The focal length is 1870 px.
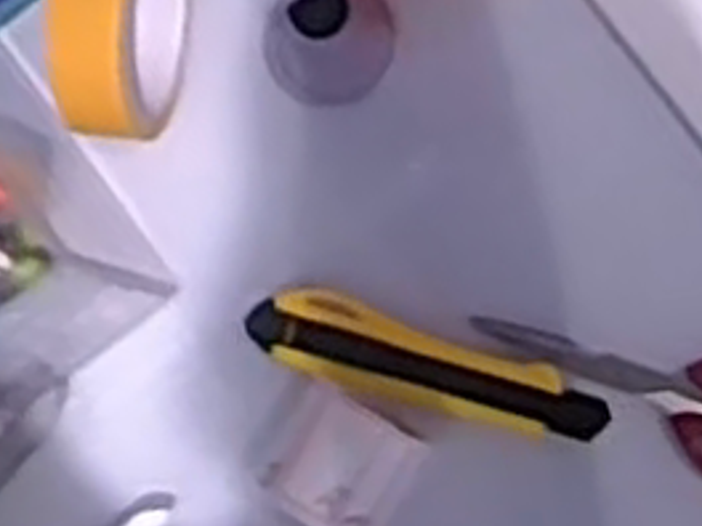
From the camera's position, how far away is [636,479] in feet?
2.568

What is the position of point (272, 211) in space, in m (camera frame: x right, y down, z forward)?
(-0.034, -0.023, 0.830)

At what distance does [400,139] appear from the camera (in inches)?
32.41

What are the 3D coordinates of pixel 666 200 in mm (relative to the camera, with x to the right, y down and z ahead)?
(135, -27, 796)

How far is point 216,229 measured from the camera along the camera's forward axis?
834mm

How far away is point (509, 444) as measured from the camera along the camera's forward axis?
0.794m

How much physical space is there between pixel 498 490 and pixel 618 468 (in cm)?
5.2

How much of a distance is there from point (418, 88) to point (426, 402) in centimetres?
13.8

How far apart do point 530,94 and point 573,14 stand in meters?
0.039

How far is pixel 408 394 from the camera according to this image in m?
0.799

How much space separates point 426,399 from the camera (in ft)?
2.617

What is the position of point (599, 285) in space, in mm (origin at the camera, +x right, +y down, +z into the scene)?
(106, 10, 796)

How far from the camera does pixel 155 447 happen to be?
0.827 m

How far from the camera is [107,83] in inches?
30.02

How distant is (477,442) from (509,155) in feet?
0.410

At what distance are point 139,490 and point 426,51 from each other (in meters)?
0.229

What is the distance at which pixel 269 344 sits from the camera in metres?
0.809
